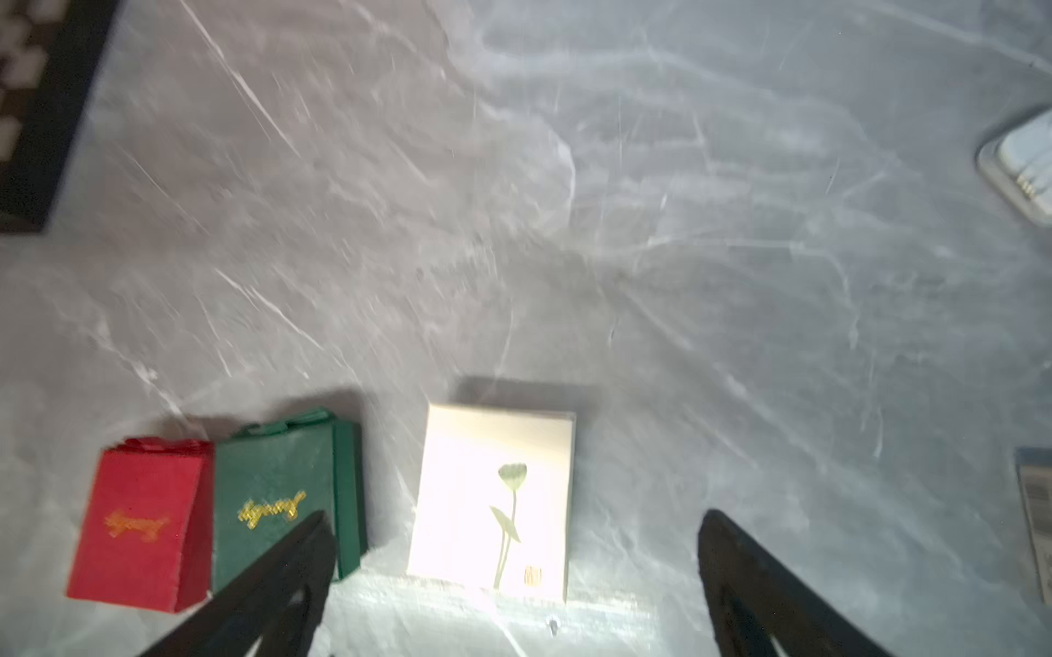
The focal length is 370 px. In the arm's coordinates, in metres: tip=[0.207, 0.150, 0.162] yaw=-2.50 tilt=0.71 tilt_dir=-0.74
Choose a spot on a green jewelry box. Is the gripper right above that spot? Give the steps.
Green jewelry box: pixel (290, 464)
Spot straight below the gripper: (550, 468)
Error right in the picture ~ -0.161 m
Error up in the picture ~ -0.001 m
Picture right, in the arm's axes = (cos(yaw), sin(yaw)) = (cos(-2.50), sin(-2.50)) = (-0.801, -0.598)
Picture up, in the arm's axes = (-sin(yaw), cos(yaw)) = (0.598, -0.801)
Move = error right * picture right + error up * picture up = -0.161 * (-0.801, -0.598) + (-0.001) * (0.598, -0.801) = (0.128, 0.097) m
Goal = tip + move = (0.207, 0.150) + (0.128, 0.097) = (0.335, 0.247) m
Distance to move = sqrt(0.128**2 + 0.097**2) = 0.161 m
Lined up (within 0.02 m)? 0.161 >= 0.02, so no
